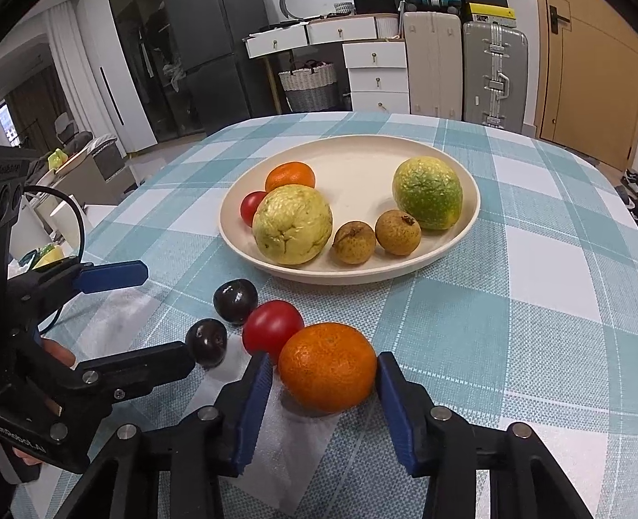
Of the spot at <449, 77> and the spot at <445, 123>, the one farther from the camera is the spot at <449, 77>.
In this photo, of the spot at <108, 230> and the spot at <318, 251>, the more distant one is the spot at <108, 230>.
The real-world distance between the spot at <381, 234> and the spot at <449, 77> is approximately 180.6 centimetres.
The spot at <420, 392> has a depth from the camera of 8.3 centimetres.
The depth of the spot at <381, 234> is 17.6 centimetres.
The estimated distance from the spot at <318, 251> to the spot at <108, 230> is 34.1 centimetres.
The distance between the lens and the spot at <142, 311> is 19.3 centimetres.
